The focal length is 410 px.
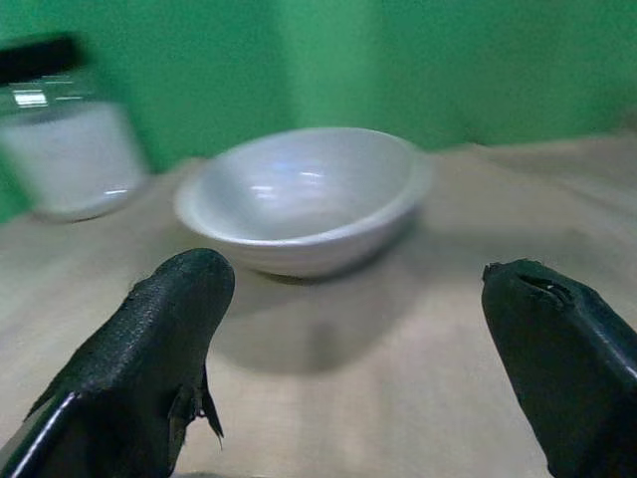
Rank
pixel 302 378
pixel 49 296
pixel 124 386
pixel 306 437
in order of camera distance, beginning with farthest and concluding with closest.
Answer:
1. pixel 49 296
2. pixel 302 378
3. pixel 306 437
4. pixel 124 386

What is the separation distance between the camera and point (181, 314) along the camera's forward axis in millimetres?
73

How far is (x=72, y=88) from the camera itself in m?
0.350

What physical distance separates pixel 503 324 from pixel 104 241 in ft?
1.136

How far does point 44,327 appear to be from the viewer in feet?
0.887

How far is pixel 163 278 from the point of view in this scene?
0.080 meters

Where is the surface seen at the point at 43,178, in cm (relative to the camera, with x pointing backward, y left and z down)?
(-36.4, 25.1, -5.6)

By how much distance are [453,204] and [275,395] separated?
8.08 inches

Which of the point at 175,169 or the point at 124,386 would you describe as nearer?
the point at 124,386

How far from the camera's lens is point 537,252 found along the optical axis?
10.42 inches

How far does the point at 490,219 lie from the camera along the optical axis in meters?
0.301

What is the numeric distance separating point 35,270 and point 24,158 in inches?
4.09

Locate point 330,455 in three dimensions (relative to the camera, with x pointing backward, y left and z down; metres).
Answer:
(-0.177, -0.004, 0.094)

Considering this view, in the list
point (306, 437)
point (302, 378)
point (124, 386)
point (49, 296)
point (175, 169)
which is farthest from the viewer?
point (175, 169)

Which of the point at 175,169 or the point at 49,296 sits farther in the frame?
the point at 175,169

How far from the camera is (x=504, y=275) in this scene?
0.299 feet

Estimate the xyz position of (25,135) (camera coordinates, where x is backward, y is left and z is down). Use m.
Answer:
(-0.343, 0.252, -0.089)

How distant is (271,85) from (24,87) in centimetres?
20.4

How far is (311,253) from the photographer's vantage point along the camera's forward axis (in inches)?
7.71

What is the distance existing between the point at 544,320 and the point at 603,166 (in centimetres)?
33.7

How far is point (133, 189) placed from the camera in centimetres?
40.6

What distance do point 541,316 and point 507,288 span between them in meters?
0.013

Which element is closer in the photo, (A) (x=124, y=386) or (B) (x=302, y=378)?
(A) (x=124, y=386)
